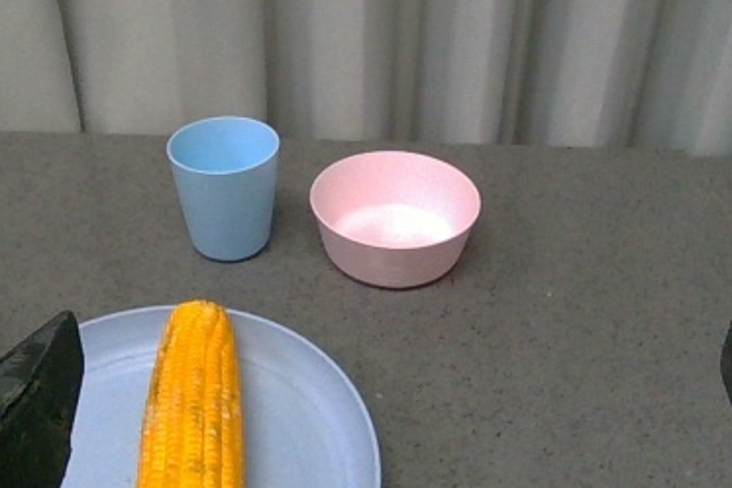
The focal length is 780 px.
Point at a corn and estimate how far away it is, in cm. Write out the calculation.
Pixel: (189, 438)
Edge pixels: (140, 442), (244, 442)
Apparent size = 244 - 140 = 104 px
Actual size: about 4.9 cm
Depth = focal length * actual size / apparent size = 780 * 4.9 / 104 = 36.8 cm
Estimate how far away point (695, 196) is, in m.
0.64
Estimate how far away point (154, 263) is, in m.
0.56
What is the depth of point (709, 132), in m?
0.69
